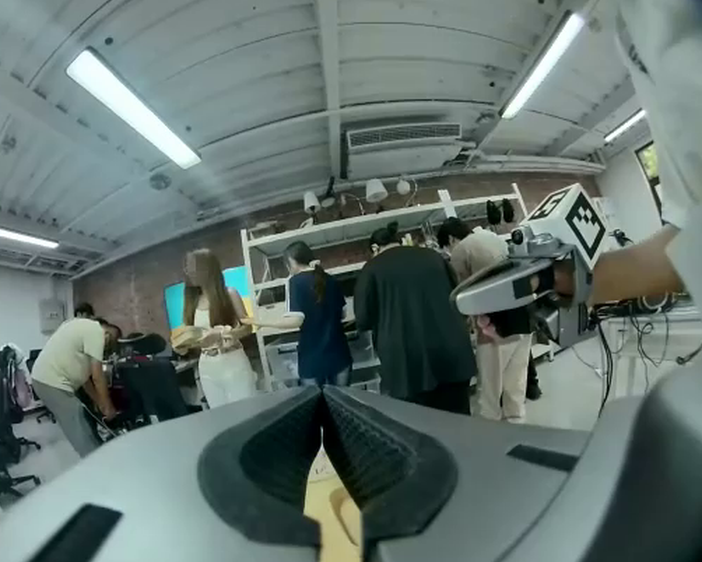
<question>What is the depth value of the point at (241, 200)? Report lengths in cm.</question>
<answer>255.0 centimetres.</answer>
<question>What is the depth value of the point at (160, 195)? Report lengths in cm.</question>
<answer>198.7 centimetres.</answer>
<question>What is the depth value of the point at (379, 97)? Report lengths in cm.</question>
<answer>168.2 centimetres.</answer>
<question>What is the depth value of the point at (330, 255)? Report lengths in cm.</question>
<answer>256.8 centimetres.</answer>
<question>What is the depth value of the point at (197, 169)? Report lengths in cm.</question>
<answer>188.7 centimetres.</answer>
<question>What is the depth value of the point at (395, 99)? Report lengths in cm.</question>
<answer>174.5 centimetres.</answer>
